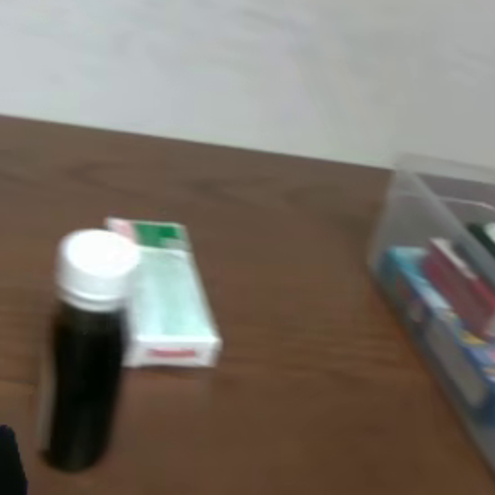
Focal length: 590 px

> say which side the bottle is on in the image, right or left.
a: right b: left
b
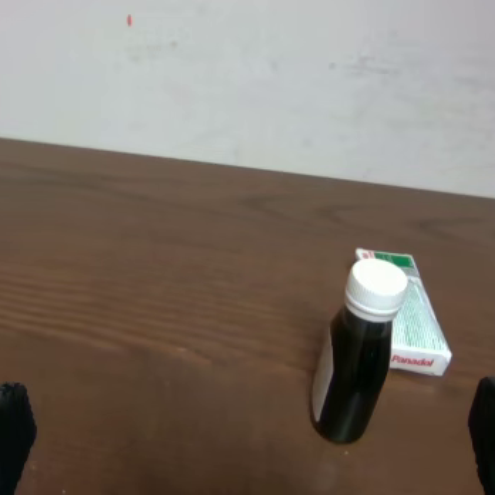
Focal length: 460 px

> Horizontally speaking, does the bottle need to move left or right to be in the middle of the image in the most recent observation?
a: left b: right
a
